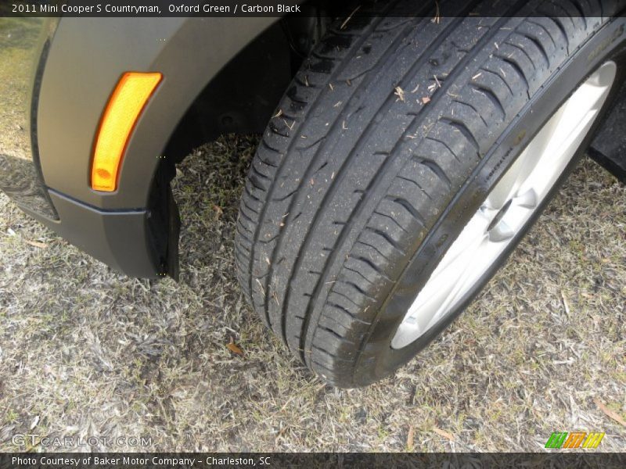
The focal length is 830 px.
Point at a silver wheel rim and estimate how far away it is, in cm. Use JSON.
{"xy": [506, 209], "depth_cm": 113.9}
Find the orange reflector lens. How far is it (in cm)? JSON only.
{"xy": [120, 127], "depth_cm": 83.9}
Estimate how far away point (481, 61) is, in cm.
85.2
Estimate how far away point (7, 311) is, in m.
1.223
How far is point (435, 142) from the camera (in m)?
0.856
